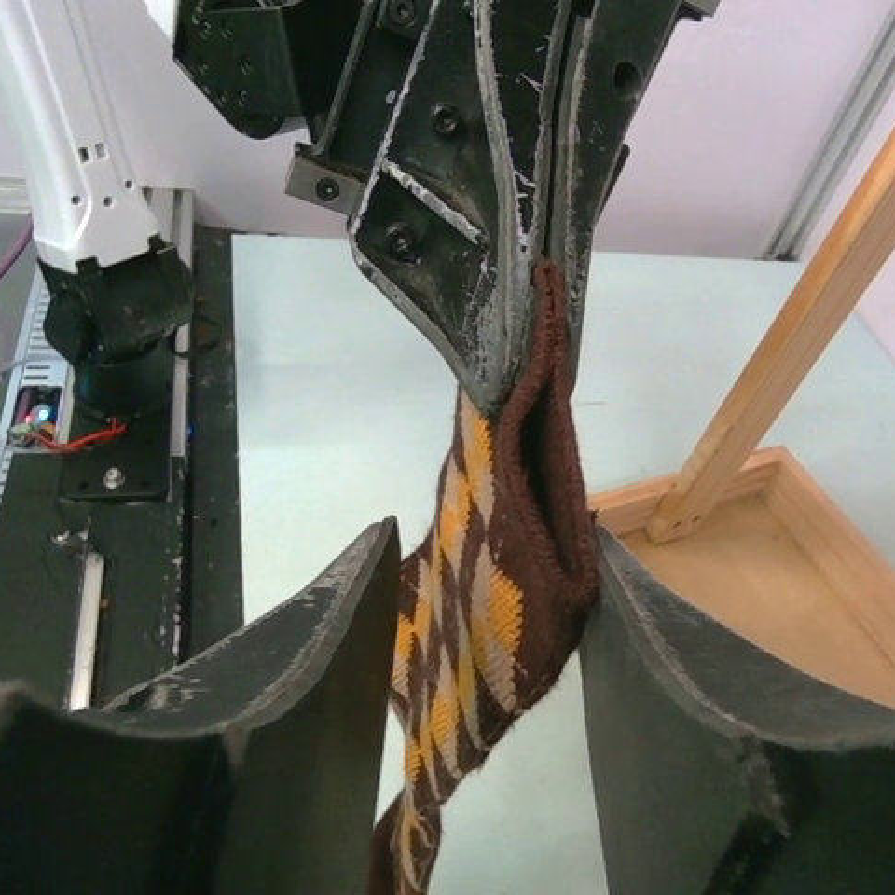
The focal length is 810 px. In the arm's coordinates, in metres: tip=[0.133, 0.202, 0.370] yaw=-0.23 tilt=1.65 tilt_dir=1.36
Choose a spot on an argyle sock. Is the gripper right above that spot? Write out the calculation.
Argyle sock: at (502, 567)
Going straight down, the gripper lands at: (486, 539)
Error right in the picture ~ 0.002 m
Error up in the picture ~ -0.008 m
Picture right, in the arm's axes = (cos(yaw), sin(yaw)) = (cos(-0.23), sin(-0.23)) = (0.974, -0.228)
Picture up, in the arm's axes = (-sin(yaw), cos(yaw)) = (0.228, 0.974)
Move = error right * picture right + error up * picture up = 0.002 * (0.974, -0.228) + (-0.008) * (0.228, 0.974) = (0.000, -0.008) m
Target = tip + move = (0.133, 0.202) + (0.000, -0.008) = (0.133, 0.194) m
Distance to move = sqrt(0.000**2 + (-0.008)**2) = 0.008 m
Lined up (within 0.02 m)? 0.008 < 0.02, so yes
